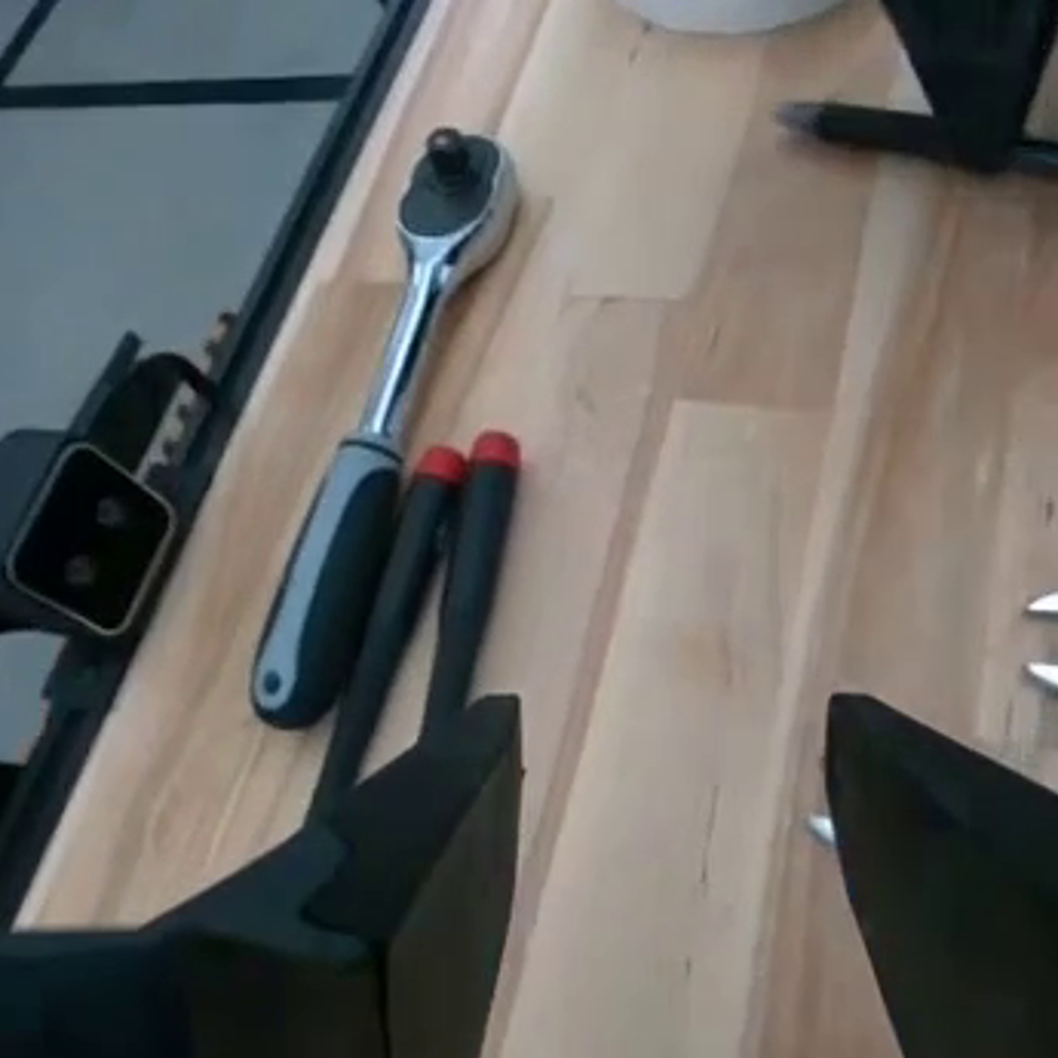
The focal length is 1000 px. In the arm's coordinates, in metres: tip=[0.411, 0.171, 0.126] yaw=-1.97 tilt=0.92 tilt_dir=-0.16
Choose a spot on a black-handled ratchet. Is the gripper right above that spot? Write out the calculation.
Black-handled ratchet: pixel (363, 461)
Going straight down, the gripper lands at: (803, 920)
Gap right in the image: about -0.104 m
Gap up in the image: about 0.120 m
Image right, in the arm's axes = (cos(yaw), sin(yaw)) = (cos(-1.97), sin(-1.97)) = (-0.389, -0.921)
Image up, in the arm's axes = (-sin(yaw), cos(yaw)) = (0.921, -0.389)
Move = gap right * image right + gap up * image up = -0.104 * (-0.389, -0.921) + 0.120 * (0.921, -0.389) = (0.151, 0.049) m
Goal = tip + move = (0.411, 0.171) + (0.151, 0.049) = (0.562, 0.220) m
Length of the move = sqrt(0.151^2 + 0.049^2) = 0.159 m
Lined up (within 0.02 m)? 0.159 >= 0.02, so no
